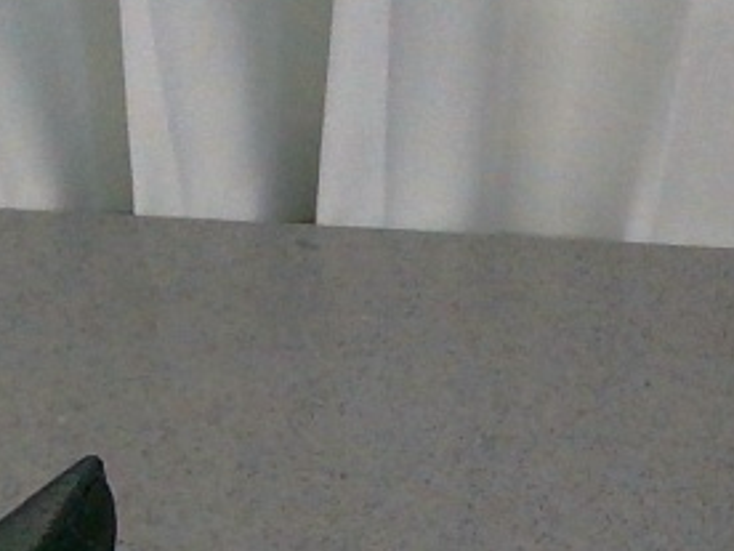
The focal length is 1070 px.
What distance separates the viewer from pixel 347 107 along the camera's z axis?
650 mm

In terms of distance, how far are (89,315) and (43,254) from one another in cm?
8.3

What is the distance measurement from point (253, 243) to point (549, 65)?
0.705ft

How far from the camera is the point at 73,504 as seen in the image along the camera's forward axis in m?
0.092

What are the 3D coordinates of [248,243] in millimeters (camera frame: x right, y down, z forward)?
(-74, -20, 681)

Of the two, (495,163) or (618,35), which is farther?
(495,163)

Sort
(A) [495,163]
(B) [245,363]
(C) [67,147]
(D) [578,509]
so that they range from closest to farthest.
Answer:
1. (D) [578,509]
2. (B) [245,363]
3. (A) [495,163]
4. (C) [67,147]

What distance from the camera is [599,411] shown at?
52.9 cm

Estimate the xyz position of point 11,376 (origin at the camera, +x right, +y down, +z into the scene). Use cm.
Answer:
(-18.4, 5.2, 56.6)

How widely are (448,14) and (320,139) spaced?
0.131 m

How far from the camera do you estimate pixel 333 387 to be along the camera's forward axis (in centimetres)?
55.2

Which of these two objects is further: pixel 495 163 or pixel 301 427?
pixel 495 163

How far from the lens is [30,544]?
8.6cm

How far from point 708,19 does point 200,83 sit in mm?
303

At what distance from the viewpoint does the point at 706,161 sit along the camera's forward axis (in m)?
0.641

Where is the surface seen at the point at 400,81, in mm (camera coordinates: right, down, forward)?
(21, -117, 639)

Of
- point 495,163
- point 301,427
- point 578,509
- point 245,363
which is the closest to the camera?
point 578,509

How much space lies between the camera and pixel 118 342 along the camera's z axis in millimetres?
590

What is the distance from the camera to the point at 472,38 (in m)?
0.622

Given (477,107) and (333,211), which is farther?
(333,211)

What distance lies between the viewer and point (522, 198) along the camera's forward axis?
68.9cm

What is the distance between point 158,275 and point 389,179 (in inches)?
6.11

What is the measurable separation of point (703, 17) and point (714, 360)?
0.638 ft
